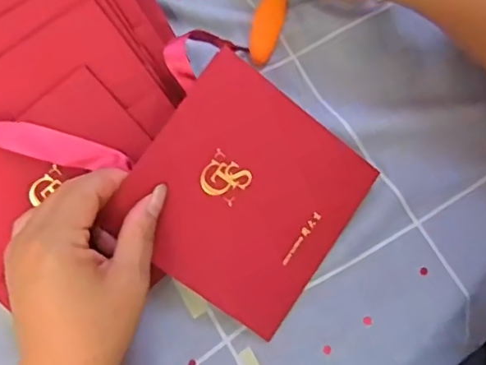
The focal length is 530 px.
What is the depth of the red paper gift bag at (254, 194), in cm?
35.3
